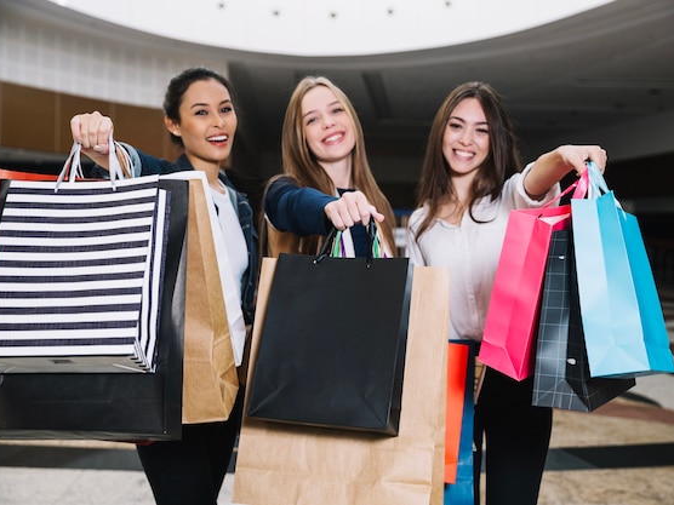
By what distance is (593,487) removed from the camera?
290cm

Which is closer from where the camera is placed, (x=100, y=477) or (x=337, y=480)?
(x=337, y=480)

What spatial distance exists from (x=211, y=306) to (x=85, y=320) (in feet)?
0.74

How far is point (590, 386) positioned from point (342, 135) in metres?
0.94

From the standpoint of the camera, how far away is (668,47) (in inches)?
424

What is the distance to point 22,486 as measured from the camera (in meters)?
2.93

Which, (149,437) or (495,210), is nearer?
(149,437)

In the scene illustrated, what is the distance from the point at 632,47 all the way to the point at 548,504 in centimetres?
1041

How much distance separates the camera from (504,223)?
1.65m

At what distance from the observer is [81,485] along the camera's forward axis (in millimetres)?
2958

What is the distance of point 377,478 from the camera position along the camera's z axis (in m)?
1.11

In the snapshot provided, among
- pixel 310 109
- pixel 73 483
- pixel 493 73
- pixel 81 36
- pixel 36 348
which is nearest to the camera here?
pixel 36 348

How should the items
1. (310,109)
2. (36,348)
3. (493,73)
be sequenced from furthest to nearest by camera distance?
(493,73)
(310,109)
(36,348)

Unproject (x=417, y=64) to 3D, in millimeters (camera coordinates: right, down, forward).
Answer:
(1595, -3715, 11835)

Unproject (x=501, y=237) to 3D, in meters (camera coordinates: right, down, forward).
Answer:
(0.45, -0.04, 1.64)

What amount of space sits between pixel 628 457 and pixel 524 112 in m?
14.2

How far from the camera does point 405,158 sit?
22.6 m

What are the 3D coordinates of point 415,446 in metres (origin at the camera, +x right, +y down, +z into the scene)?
(0.14, 0.36, 1.10)

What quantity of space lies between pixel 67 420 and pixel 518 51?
1119 centimetres

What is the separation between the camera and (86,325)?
109 cm

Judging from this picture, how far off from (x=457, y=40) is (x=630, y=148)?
9958 millimetres

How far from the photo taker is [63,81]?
10453mm

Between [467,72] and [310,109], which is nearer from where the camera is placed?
[310,109]
